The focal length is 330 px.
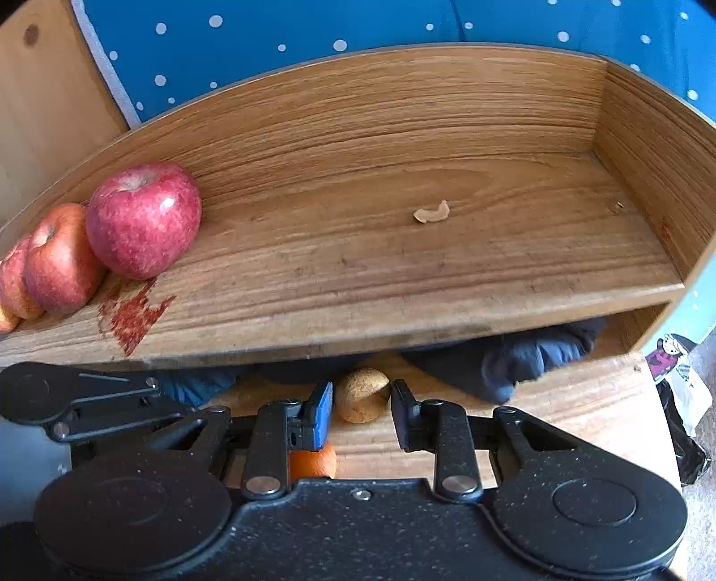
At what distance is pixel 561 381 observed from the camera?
0.508ft

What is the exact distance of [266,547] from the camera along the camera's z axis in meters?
0.041

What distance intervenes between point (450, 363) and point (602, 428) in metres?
0.094

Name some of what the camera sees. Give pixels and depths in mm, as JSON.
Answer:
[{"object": "wooden shelf", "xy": [403, 277], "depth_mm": 129}, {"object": "brown fruit", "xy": [361, 393], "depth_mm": 154}]

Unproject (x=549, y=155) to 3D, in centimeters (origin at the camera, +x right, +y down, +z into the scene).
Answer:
(10.7, -8.7, 15.5)

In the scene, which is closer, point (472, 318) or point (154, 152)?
point (472, 318)

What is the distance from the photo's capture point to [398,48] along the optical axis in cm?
12.2

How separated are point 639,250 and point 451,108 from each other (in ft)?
0.378

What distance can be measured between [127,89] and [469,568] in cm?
23.9

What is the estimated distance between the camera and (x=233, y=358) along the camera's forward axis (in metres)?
0.130

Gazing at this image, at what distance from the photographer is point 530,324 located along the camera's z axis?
116mm

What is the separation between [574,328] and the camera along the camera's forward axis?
0.139 meters

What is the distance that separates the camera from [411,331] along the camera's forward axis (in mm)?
118

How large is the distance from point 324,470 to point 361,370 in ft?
0.169

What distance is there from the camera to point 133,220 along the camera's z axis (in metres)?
0.122

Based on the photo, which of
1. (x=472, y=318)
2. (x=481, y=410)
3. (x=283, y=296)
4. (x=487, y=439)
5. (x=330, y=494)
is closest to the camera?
(x=330, y=494)

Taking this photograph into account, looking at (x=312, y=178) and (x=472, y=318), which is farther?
(x=312, y=178)

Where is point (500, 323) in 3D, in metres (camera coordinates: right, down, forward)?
(0.050, 0.006, 0.115)
